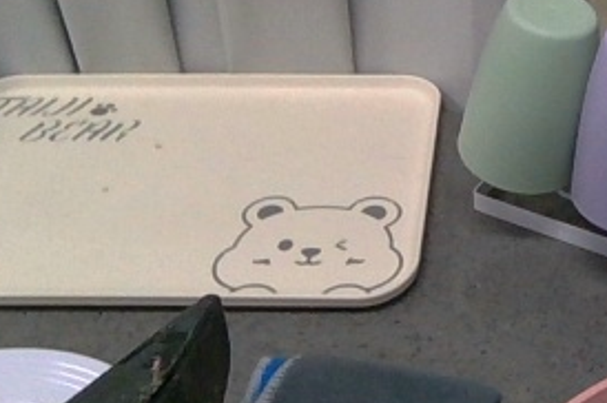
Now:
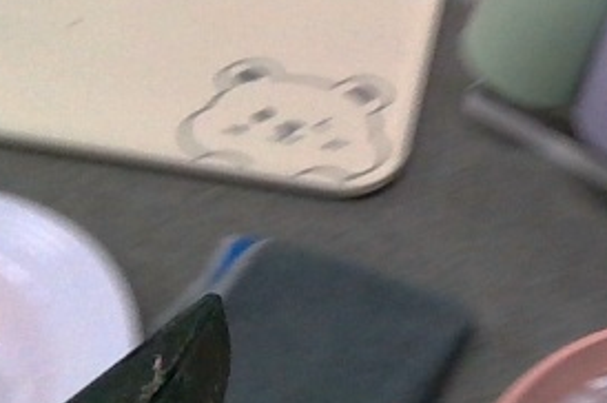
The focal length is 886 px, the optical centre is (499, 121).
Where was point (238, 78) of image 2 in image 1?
[258, 216]
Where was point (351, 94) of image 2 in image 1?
[364, 213]
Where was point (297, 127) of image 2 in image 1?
[318, 251]
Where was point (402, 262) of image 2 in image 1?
[429, 359]
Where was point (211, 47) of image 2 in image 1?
[232, 192]
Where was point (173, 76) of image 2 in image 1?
[200, 223]
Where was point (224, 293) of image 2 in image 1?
out of view
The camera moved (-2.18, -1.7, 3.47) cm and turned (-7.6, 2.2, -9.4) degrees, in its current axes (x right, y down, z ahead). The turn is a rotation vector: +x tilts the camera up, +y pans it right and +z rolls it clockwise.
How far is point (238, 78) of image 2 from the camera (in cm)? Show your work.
Match in image 1: (258, 216)
Lens distortion: small
Without the rotation = (258, 216) rotated by (7.6, -2.2, 9.4) degrees = (219, 55)
Shift in y = 55 − 78 = -23 px
Pixels from centre = 55 − 121 = -66 px
Depth = (focal length × move down − pixels from centre × move ahead) / shift = (886 × (-1.7) − (-66) × 3.47) / (-23) = (-1506.2 − (-229.02)) / (-23) = -1277.18 / (-23) = 55.5 cm
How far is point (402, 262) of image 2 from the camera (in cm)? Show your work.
Match in image 1: (429, 359)
Lens distortion: small
Without the rotation = (429, 359) rotated by (7.6, -2.2, 9.4) degrees = (369, 221)
Shift in y = 221 − 262 = -41 px
Pixels from centre = 221 − 121 = 100 px
Depth = (focal length × move down − pixels from centre × move ahead) / shift = (886 × (-1.7) − 100 × 3.47) / (-41) = (-1506.2 − 347) / (-41) = -1853.2 / (-41) = 45.2 cm
